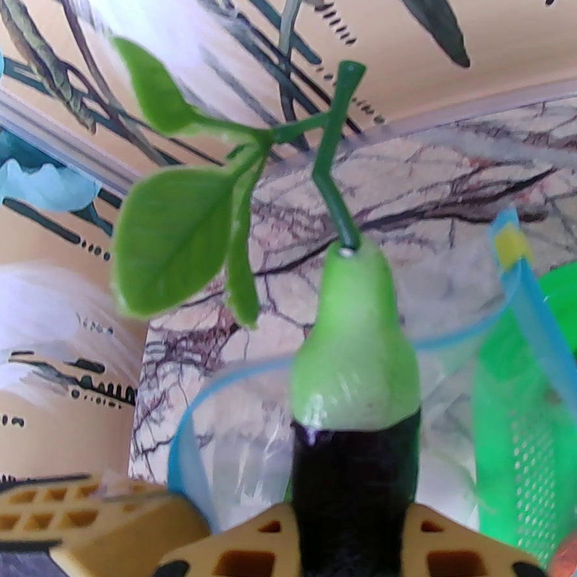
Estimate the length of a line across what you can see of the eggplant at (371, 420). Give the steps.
True size ≈ 2.6 cm
Endpoints: (293, 420), (419, 420)
Apparent size = 419 - 293 = 126 px
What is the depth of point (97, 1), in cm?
30.3
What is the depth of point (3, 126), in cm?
42.7
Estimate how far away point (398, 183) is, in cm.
41.5
